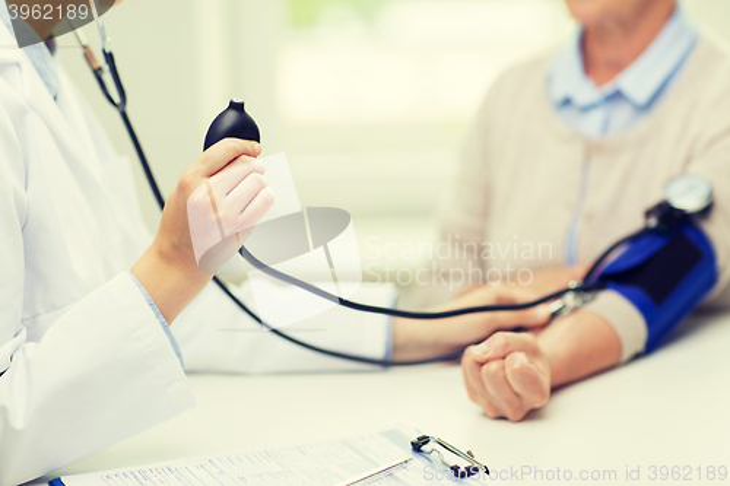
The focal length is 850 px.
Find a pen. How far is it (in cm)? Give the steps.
Location: (377, 473)
Edge pixels: (337, 485), (412, 459)
Span in the image = √((412 − 337)² + (485 − 459)²) = 79 px
True span ≈ 5.6 cm
Depth = focal length × true span ÷ span in the image = 850 × 5.6 ÷ 79 = 60.3 cm
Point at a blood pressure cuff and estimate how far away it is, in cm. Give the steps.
Location: (663, 278)
Edge pixels: (637, 308), (702, 232)
Span in the image = √((702 − 637)² + (308 − 232)²) = 100 px
True span ≈ 10.7 cm
Depth = focal length × true span ÷ span in the image = 850 × 10.7 ÷ 100 = 91.0 cm
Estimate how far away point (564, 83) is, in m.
1.18
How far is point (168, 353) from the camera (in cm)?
63.0
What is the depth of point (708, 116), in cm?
102.2
